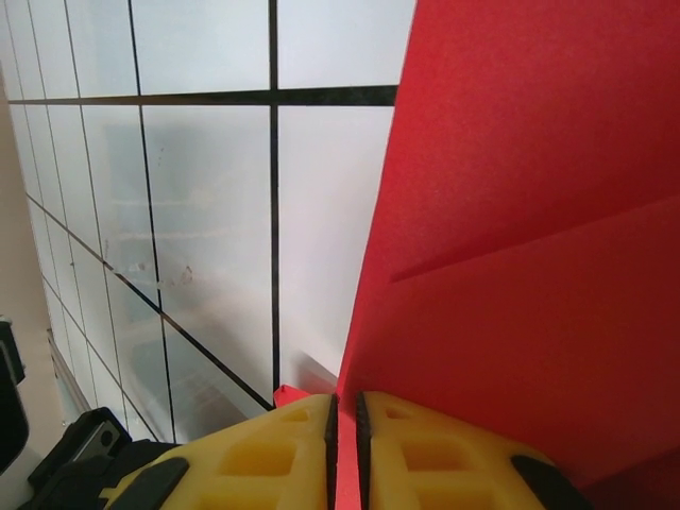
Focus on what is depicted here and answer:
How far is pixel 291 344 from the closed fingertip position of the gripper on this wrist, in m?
0.04

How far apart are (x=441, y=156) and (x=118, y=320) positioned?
27.3cm

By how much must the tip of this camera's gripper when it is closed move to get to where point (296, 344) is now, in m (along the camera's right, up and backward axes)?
(-0.015, 0.009, -0.031)

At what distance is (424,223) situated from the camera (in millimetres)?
72

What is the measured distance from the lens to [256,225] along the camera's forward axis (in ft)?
0.42

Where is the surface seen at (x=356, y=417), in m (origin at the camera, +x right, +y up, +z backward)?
(0.003, -0.032, -0.084)

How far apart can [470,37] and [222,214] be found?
101 mm

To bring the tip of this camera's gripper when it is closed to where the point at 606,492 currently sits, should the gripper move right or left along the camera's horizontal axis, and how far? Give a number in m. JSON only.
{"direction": "right", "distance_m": 0.036}

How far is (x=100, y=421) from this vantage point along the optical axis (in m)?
0.17

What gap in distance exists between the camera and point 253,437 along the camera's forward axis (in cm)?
7.0

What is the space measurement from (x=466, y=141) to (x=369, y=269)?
0.099 ft

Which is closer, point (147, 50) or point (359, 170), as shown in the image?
point (359, 170)

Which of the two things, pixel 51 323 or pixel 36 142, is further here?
pixel 51 323

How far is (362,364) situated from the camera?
0.09 m

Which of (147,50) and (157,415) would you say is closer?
(147,50)

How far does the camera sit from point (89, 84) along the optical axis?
0.741ft

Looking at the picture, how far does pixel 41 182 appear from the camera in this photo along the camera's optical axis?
1.303 ft

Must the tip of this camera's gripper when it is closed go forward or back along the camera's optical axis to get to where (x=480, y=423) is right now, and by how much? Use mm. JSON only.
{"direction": "back", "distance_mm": 23}

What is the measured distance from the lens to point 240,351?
0.500 feet

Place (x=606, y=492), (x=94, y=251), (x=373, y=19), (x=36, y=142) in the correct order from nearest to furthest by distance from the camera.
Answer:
(x=606, y=492)
(x=373, y=19)
(x=94, y=251)
(x=36, y=142)

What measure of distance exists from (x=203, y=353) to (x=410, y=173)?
5.50 inches

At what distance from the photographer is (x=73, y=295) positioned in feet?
1.26

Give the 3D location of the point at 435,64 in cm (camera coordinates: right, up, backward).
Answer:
(1.5, 3.1, -6.6)

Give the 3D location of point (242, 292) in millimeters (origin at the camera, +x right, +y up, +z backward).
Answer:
(-33, -11, -143)

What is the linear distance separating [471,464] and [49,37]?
342 millimetres

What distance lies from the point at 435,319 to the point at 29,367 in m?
0.69

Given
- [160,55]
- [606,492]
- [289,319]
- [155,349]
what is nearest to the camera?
[606,492]
